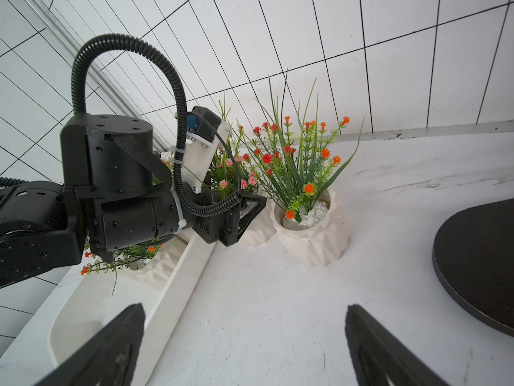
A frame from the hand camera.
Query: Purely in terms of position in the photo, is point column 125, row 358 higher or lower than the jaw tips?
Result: lower
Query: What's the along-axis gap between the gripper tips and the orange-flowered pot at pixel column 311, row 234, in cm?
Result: 14.0 cm
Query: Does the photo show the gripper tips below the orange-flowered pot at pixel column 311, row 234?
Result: yes
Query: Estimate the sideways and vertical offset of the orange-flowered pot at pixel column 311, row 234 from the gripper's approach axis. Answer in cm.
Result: 7.6 cm to the right, 6.3 cm down
